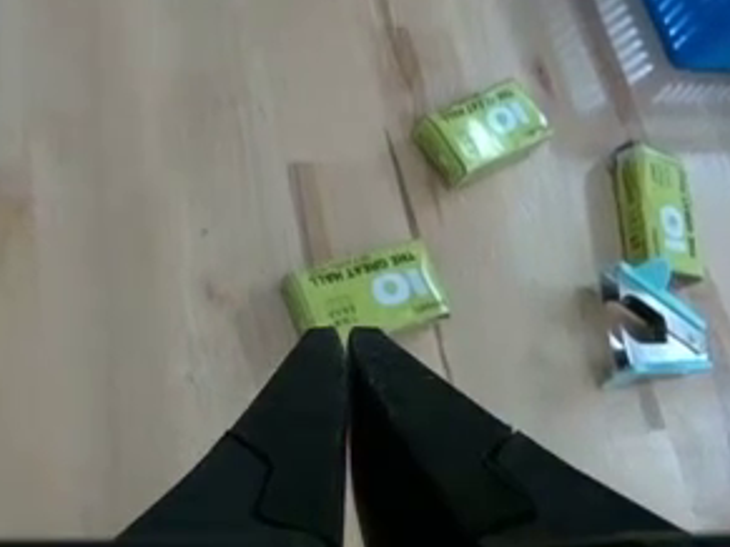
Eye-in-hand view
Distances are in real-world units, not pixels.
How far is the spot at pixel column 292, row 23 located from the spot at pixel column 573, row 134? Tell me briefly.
12.9cm or so.
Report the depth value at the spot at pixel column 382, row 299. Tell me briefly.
Approximately 27.0cm.
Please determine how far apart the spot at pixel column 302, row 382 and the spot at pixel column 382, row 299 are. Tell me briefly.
Somewhere around 18.2cm.
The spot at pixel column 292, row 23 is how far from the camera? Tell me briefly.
About 31.5cm from the camera.
